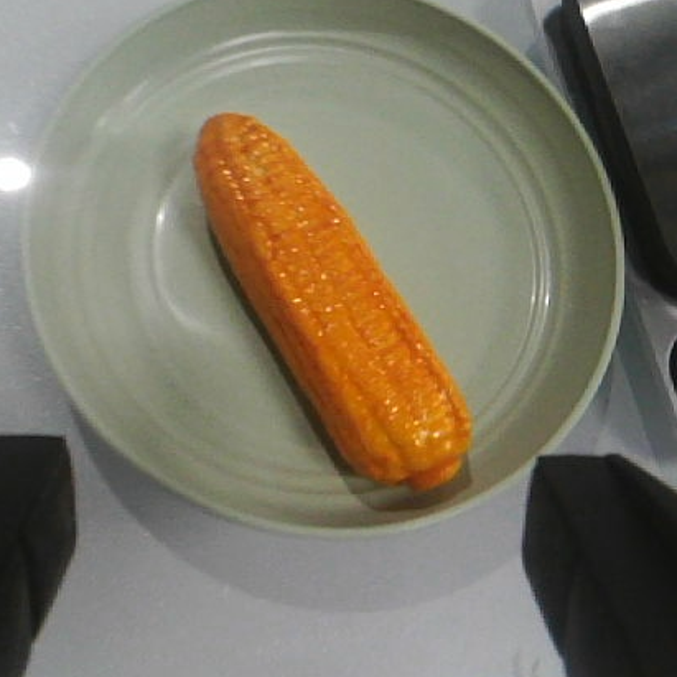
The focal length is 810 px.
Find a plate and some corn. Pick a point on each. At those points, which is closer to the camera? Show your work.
Plate: pixel (463, 168), depth: about 30.4 cm
Corn: pixel (386, 399), depth: about 23.5 cm
Compare the depths: 23.5 < 30.4
Closer to the camera: corn
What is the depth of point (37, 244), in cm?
25.1
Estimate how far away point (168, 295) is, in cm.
27.4
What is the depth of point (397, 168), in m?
0.302
